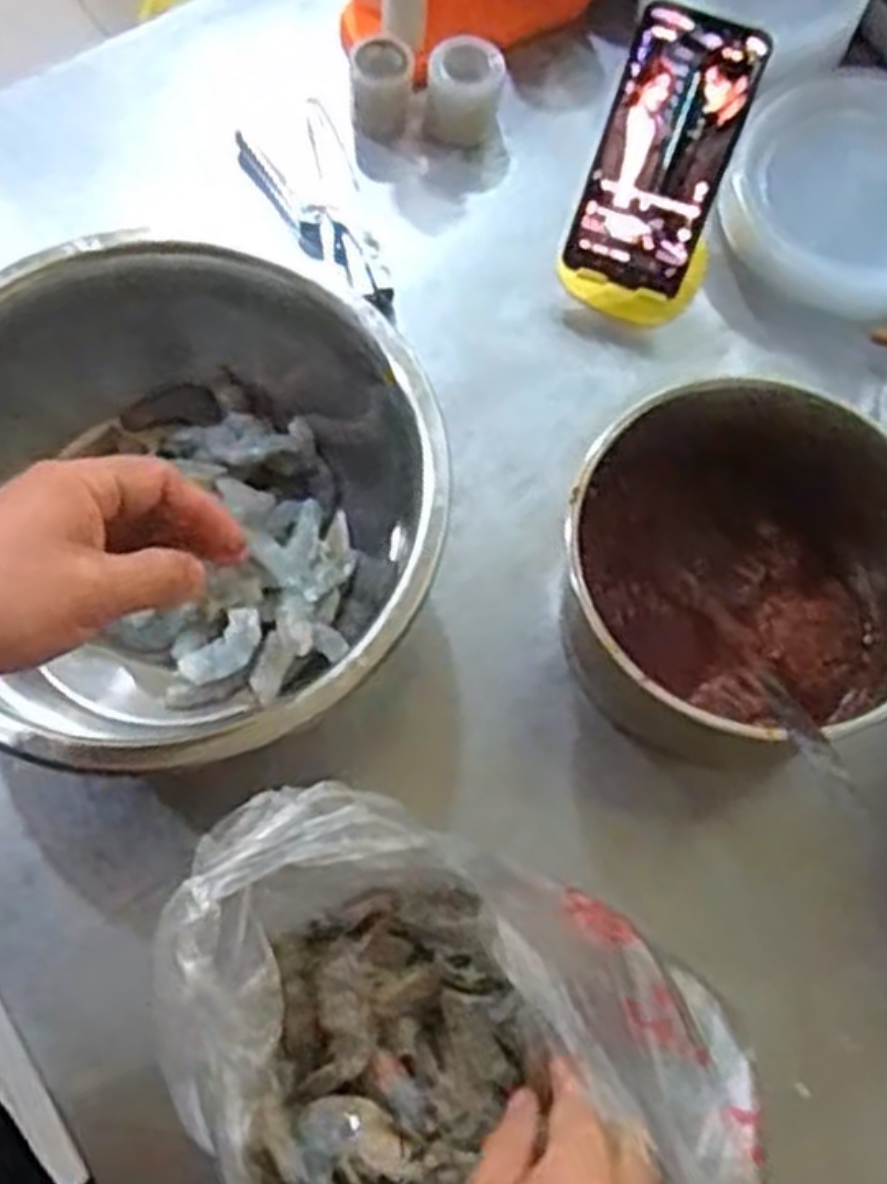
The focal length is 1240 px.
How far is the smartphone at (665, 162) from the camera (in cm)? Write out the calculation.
Opposite edges: (712, 13), (613, 313)
Real size across the line of sight ≈ 19.0 cm
Apparent size = sqrt((712 - 613)^2 + (313 - 13)^2) = 316 px
Distance = focal length * real size / apparent size = 1240 * 19.0 / 316 = 74.6 cm
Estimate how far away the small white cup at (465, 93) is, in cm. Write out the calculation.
Opposite edges: (464, 35), (464, 152)
Real size across the line of sight ≈ 7.8 cm
Apparent size = 152 - 35 = 117 px
Distance = focal length * real size / apparent size = 1240 * 7.8 / 117 = 82.7 cm
